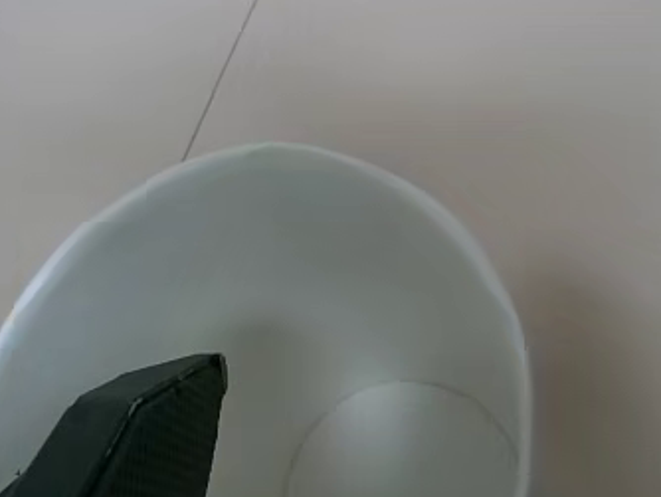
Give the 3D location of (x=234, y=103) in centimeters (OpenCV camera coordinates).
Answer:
(-2.7, -4.1, 22.9)

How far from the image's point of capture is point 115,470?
69 millimetres

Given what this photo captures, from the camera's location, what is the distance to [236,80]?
0.760ft

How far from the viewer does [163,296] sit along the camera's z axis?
135 mm

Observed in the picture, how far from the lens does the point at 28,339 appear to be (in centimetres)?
12.3

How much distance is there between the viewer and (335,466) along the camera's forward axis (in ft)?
0.544

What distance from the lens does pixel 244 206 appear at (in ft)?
0.422

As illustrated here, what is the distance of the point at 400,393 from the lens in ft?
0.541

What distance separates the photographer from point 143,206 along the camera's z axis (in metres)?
0.123

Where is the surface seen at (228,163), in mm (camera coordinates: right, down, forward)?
(-15, -13, 122)

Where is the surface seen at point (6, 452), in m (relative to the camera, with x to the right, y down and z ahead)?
(-0.049, 0.031, 0.119)

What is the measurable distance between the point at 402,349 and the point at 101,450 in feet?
0.323

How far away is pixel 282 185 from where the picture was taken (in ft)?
0.414
